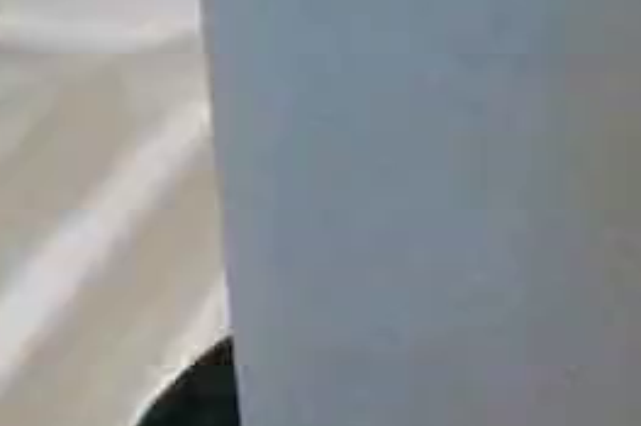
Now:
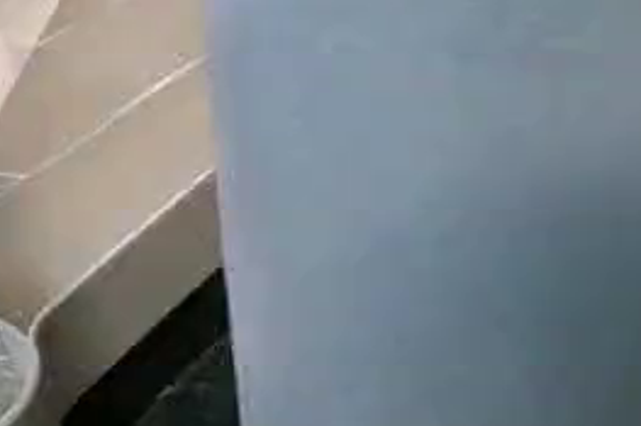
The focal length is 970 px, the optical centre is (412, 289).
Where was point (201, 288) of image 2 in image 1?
out of view
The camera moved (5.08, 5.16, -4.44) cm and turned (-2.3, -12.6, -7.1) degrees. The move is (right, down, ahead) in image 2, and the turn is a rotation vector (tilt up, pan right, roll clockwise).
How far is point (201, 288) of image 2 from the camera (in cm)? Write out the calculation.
Match in image 1: out of view, so can't triangulate
Estimated depth ≈ 29.4 cm
